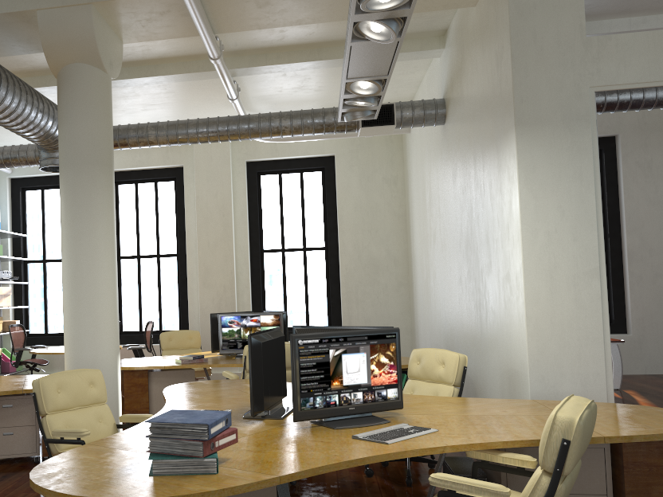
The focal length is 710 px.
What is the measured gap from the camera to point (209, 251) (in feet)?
41.1

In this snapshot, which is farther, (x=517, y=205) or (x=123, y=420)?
(x=517, y=205)

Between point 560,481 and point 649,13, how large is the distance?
6978 mm

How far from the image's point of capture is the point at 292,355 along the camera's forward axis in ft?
13.6

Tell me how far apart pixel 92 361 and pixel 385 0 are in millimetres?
4145

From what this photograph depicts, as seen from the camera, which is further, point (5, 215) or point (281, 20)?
point (5, 215)

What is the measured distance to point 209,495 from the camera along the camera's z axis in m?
2.82

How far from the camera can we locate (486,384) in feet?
23.8

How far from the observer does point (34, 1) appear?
234 inches

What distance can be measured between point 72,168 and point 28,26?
1.46 metres

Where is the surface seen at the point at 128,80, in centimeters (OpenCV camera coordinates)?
(-253, -214, 868)

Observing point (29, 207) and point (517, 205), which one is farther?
point (29, 207)

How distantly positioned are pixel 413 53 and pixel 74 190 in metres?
4.53

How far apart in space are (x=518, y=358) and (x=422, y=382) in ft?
2.52

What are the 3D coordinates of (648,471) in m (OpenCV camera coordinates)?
(1.65, 1.20, 4.19)

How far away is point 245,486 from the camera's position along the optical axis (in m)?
2.93

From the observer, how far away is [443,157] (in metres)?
9.07

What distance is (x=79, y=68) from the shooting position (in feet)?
20.4

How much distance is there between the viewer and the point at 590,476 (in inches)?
169

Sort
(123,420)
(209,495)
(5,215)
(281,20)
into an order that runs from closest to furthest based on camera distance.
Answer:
(209,495) < (123,420) < (281,20) < (5,215)

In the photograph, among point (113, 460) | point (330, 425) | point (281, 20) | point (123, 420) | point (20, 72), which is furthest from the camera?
point (20, 72)

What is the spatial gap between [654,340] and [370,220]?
4.89m

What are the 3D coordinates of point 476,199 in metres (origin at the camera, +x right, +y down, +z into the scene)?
(1.37, -0.47, 7.36)
